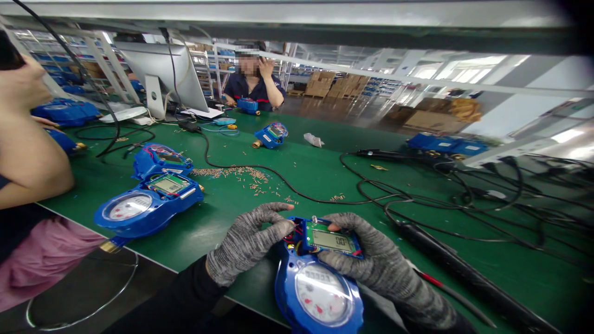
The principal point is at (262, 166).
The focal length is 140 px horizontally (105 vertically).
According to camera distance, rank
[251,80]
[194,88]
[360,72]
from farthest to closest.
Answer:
[251,80]
[194,88]
[360,72]

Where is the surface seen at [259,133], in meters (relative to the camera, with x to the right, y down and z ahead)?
(-0.012, -0.176, 0.586)

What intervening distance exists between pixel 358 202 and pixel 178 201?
443 mm

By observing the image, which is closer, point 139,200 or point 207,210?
point 139,200

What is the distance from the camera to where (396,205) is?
1.316 feet

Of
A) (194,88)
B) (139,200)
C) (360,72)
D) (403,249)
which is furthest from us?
(194,88)

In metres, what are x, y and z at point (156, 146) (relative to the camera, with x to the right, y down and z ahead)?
(-0.294, -0.074, 0.400)

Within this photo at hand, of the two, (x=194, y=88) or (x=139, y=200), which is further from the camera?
(x=194, y=88)

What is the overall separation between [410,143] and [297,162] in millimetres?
726

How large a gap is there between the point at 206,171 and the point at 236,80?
117.4 cm

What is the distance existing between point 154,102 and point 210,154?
1.888 ft

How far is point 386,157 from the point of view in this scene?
635 millimetres

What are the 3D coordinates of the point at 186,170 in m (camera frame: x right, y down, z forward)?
(-0.205, 0.014, 0.389)

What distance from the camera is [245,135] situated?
28.88 inches

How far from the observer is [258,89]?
3.698 ft

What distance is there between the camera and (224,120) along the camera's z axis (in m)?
0.830

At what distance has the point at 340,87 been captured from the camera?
7.776 meters

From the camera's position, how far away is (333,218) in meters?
0.205

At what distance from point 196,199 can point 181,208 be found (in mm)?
34

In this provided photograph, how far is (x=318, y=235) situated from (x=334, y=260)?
0.037m

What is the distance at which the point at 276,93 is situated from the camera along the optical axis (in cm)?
100.5

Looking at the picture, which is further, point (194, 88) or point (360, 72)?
point (194, 88)

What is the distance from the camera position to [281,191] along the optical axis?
0.409m
